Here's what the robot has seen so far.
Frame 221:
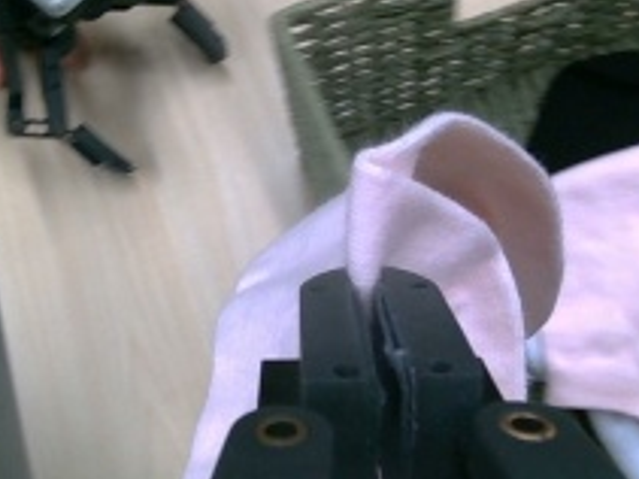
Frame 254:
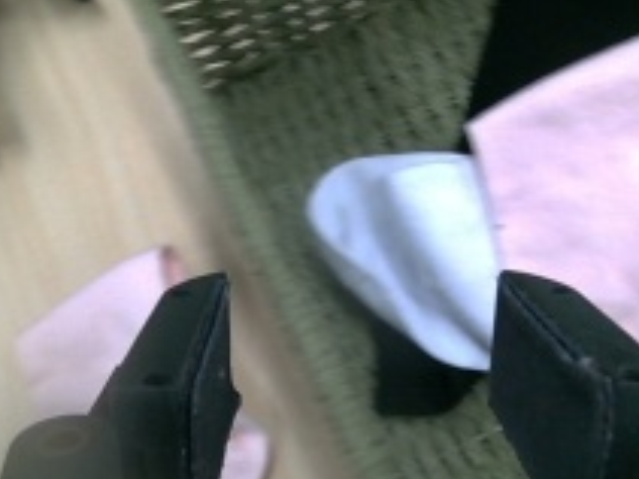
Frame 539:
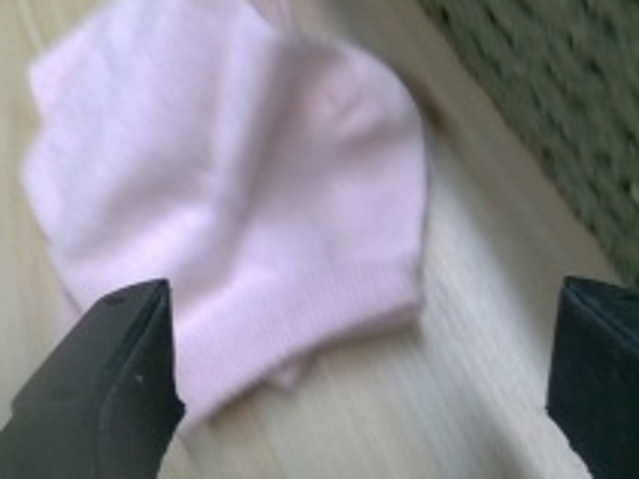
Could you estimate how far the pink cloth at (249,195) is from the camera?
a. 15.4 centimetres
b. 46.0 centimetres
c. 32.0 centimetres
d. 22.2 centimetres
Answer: a
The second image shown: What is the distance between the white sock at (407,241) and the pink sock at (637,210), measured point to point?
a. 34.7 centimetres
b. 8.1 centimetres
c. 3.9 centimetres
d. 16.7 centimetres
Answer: b
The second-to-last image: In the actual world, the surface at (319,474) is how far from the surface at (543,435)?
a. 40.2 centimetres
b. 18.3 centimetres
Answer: b
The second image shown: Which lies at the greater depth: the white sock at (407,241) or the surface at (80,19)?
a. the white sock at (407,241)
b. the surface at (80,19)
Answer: b
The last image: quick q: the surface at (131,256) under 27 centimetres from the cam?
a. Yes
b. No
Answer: a
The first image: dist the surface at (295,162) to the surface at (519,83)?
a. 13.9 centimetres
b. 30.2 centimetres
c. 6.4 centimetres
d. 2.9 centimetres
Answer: a
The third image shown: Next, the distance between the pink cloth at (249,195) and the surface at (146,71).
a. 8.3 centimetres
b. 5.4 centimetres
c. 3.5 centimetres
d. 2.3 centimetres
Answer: c
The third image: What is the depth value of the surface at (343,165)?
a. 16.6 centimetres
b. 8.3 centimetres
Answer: a
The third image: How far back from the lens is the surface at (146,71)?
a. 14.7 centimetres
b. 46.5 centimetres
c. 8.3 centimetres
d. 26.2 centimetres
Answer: a
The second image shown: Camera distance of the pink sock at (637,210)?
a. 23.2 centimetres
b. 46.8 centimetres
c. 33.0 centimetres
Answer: a
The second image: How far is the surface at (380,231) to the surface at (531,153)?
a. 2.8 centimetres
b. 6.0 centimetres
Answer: b
